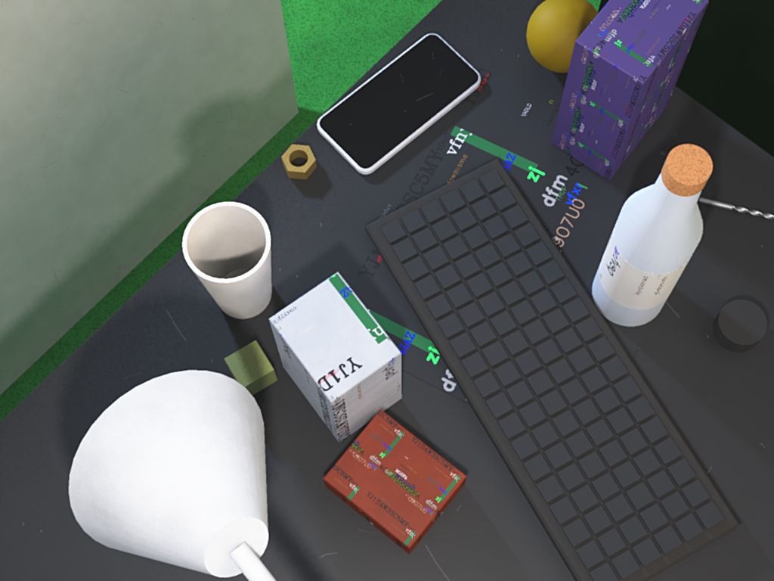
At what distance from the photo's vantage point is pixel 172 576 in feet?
3.043

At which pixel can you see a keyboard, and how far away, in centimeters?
(550, 381), 96.1 centimeters

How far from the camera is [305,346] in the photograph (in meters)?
0.868

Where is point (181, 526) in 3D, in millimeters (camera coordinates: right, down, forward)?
(-115, 131, 675)

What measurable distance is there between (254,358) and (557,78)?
37.3cm

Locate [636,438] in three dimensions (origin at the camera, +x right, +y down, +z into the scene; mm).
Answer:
(194, 115, 943)

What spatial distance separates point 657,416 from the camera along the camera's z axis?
953 millimetres

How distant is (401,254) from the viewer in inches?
39.45

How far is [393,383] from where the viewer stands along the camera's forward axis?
922 millimetres

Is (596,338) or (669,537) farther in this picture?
(596,338)

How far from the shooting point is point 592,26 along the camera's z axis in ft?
2.988

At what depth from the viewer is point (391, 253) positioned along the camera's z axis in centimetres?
100.6

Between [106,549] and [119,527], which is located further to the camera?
[106,549]

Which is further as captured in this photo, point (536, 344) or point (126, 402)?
point (536, 344)

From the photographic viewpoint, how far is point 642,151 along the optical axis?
1052 millimetres

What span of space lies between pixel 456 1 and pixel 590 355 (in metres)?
0.359

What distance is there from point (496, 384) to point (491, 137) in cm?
23.0

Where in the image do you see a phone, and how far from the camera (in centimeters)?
(398, 103), 106.3 centimeters

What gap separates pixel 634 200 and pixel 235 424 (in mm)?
335
